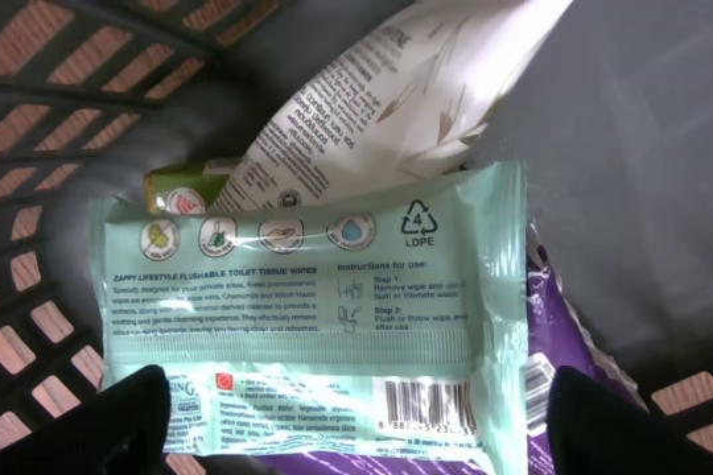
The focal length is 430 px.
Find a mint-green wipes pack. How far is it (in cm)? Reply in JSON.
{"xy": [324, 304], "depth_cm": 11.4}
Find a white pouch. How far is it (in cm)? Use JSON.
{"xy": [376, 106], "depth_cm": 12.4}
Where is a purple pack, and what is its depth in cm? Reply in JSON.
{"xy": [561, 330], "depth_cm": 12.5}
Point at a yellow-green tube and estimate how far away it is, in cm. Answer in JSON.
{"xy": [185, 191], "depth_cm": 16.9}
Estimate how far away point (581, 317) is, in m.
0.211
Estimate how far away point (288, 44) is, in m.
0.177
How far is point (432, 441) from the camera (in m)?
0.113
